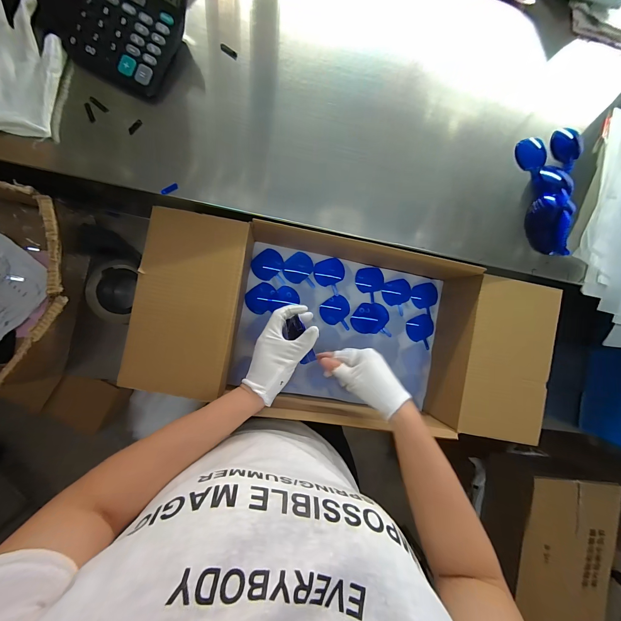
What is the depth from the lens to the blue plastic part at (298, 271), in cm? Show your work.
Edges: (298, 251), (298, 283)
True size parallel to the image plane ≈ 6.3 cm
Apparent size = 283 − 251 = 32 px
Focal length ≈ 280 px
Depth = focal length × true size / apparent size = 280 × 6.3 / 32 = 55.1 cm
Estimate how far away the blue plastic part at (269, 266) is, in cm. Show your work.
Edges: (250, 265), (283, 265)
True size parallel to the image plane ≈ 6.3 cm
Apparent size = 283 − 250 = 33 px
Depth = focal length × true size / apparent size = 280 × 6.3 / 33 = 53.5 cm
